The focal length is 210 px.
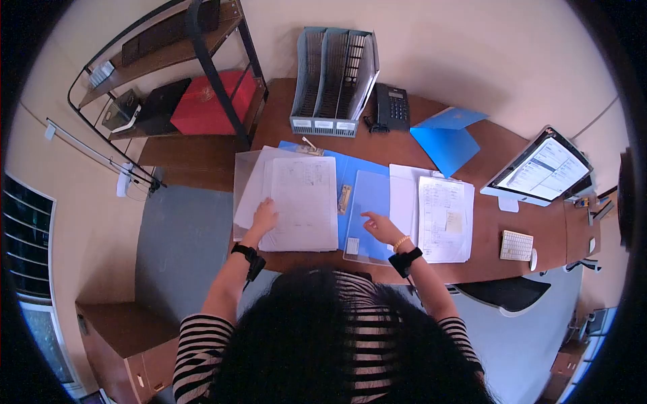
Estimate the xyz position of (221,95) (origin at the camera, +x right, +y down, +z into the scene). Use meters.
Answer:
(-0.285, -0.306, 0.498)

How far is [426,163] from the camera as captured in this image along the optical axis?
678mm

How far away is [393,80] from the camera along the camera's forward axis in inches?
27.22

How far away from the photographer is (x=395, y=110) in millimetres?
700

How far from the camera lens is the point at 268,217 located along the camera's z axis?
1.820 feet

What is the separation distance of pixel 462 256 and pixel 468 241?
0.212 ft

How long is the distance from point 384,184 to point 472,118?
0.55m

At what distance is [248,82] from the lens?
645 mm

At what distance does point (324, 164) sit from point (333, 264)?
317 mm

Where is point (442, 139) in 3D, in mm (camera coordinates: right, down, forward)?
(490, -243, 689)

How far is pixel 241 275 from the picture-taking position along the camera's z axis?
40.7cm

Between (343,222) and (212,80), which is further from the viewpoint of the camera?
(343,222)

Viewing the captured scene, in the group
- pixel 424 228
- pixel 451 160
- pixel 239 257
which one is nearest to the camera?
pixel 239 257

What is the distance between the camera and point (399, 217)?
0.63m

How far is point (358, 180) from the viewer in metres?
0.67

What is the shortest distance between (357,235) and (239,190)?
411 mm

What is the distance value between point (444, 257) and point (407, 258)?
0.787ft

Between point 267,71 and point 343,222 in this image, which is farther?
point 267,71

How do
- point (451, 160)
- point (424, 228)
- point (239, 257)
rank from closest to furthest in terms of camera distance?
point (239, 257) → point (424, 228) → point (451, 160)

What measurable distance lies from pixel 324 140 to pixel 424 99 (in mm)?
459

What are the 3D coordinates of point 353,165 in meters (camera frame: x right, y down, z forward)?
(0.117, -0.119, 0.683)

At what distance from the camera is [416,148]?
2.274 feet

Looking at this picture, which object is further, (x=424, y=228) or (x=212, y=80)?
(x=424, y=228)
